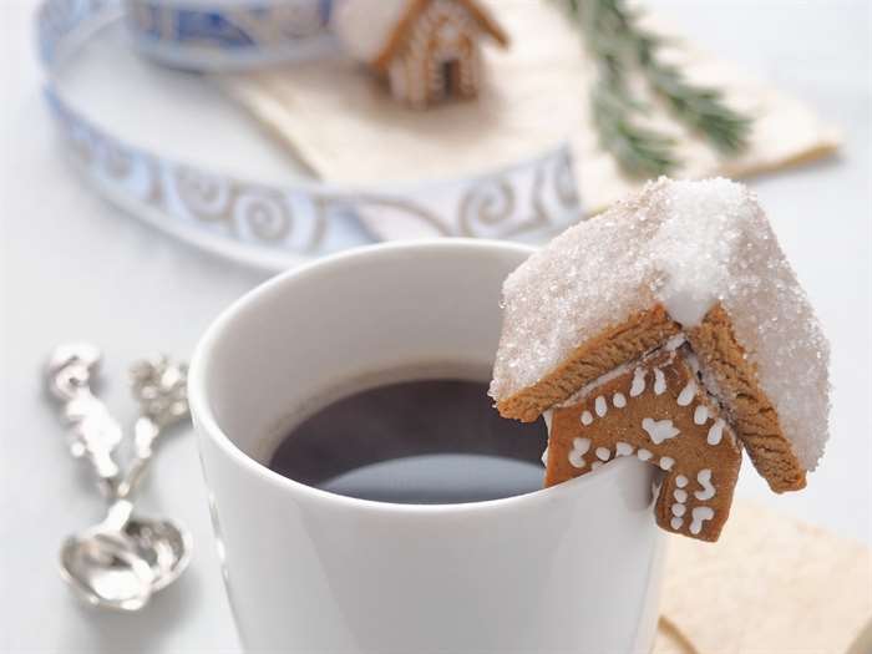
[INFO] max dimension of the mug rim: 7.9 cm
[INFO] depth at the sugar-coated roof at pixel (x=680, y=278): 28.1 cm
